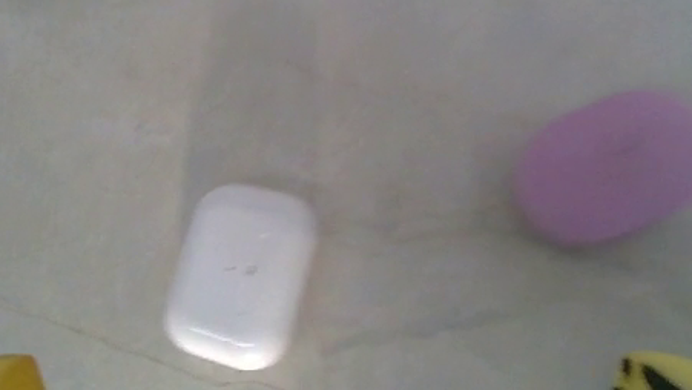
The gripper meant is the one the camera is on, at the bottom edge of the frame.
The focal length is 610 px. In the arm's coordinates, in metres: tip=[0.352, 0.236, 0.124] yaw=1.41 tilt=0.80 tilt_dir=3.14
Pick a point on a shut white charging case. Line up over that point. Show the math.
Shut white charging case: pixel (243, 277)
Where the gripper would land: (381, 373)
Error right in the picture ~ -0.044 m
Error up in the picture ~ 0.031 m
Picture right, in the arm's axes = (cos(yaw), sin(yaw)) = (cos(1.41), sin(1.41)) = (0.160, 0.987)
Picture up, in the arm's axes = (-sin(yaw), cos(yaw)) = (-0.987, 0.160)
Move = error right * picture right + error up * picture up = -0.044 * (0.160, 0.987) + 0.031 * (-0.987, 0.160) = (-0.038, -0.038) m
New position = tip + move = (0.352, 0.236) + (-0.038, -0.038) = (0.314, 0.198) m
Length of the move = sqrt((-0.038)**2 + (-0.038)**2) = 0.054 m
Already lined up (within 0.02 m)? 0.054 >= 0.02, so no
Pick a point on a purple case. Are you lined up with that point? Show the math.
Purple case: pixel (619, 165)
Where the gripper would land: (381, 373)
Error right in the picture ~ 0.075 m
Error up in the picture ~ 0.060 m
Picture right, in the arm's axes = (cos(yaw), sin(yaw)) = (cos(1.41), sin(1.41)) = (0.160, 0.987)
Picture up, in the arm's axes = (-sin(yaw), cos(yaw)) = (-0.987, 0.160)
Move = error right * picture right + error up * picture up = 0.075 * (0.160, 0.987) + 0.060 * (-0.987, 0.160) = (-0.047, 0.084) m
New position = tip + move = (0.352, 0.236) + (-0.047, 0.084) = (0.305, 0.320) m
Length of the move = sqrt((-0.047)**2 + 0.084**2) = 0.096 m
Lined up (within 0.02 m)? 0.096 >= 0.02, so no
